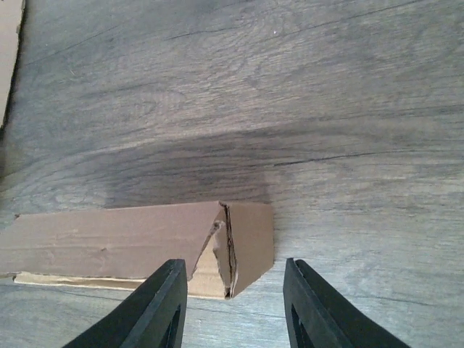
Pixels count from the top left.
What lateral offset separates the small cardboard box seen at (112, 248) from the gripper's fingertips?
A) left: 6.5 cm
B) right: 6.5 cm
A)
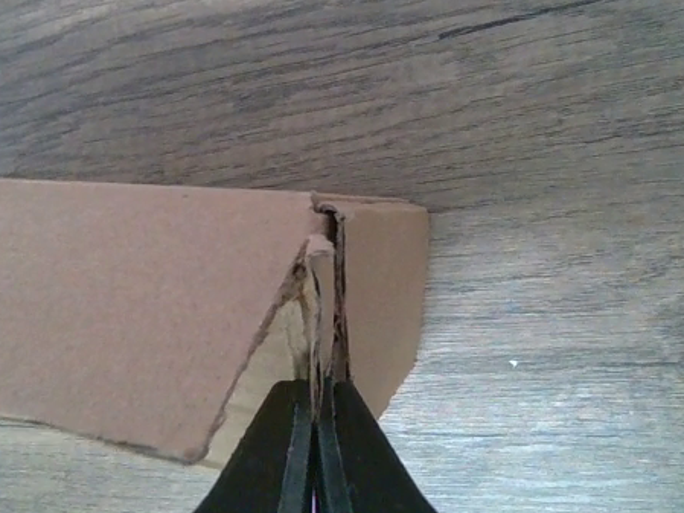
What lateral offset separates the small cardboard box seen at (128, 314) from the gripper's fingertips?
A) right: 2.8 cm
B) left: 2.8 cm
B)
